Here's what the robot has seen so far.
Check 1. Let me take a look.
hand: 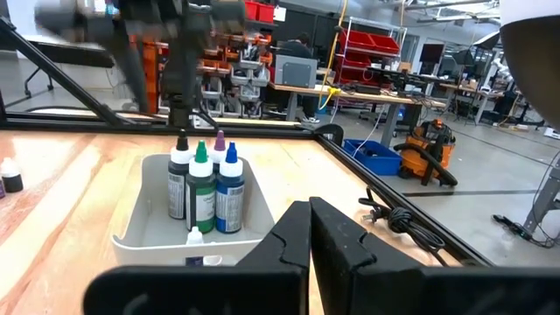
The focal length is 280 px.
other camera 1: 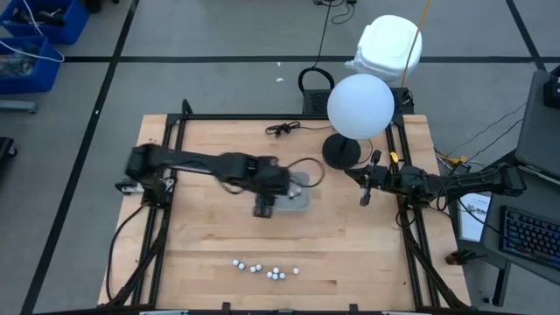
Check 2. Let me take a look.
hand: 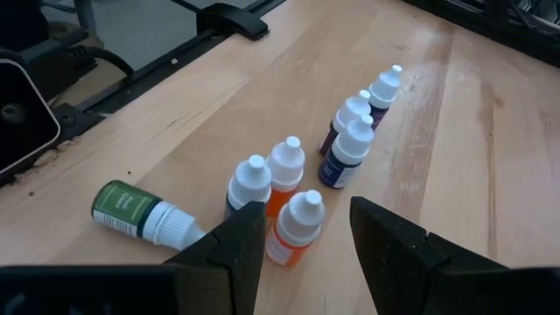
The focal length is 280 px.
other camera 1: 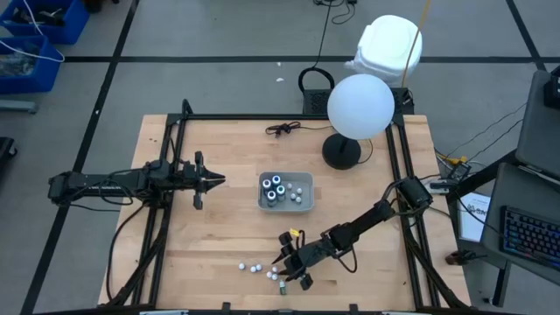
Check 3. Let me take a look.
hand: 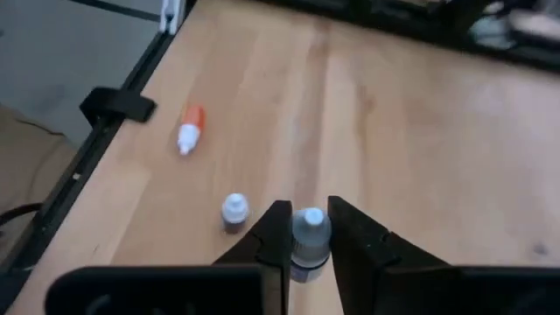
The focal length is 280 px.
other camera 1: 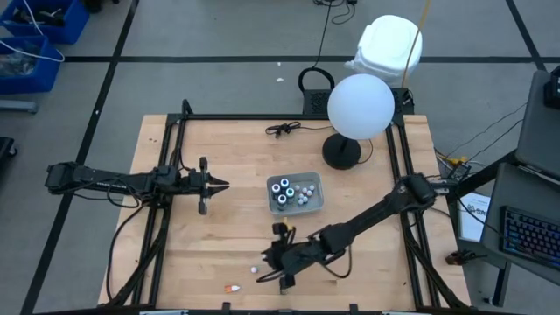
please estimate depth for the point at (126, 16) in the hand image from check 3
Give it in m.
1.53 meters
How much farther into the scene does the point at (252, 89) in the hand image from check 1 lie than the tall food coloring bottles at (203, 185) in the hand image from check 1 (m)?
1.89 meters
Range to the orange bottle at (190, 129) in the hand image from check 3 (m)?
0.24 meters
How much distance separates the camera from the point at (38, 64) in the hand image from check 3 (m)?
1.26 meters
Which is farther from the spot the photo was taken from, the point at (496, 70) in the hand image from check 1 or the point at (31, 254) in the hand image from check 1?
the point at (496, 70) in the hand image from check 1
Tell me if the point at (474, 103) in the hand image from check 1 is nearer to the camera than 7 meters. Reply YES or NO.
YES
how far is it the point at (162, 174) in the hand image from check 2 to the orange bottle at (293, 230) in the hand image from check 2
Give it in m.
0.08 meters
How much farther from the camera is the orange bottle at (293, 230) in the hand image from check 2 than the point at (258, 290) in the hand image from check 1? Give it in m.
0.07 meters
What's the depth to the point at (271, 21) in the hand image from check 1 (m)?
2.15 meters
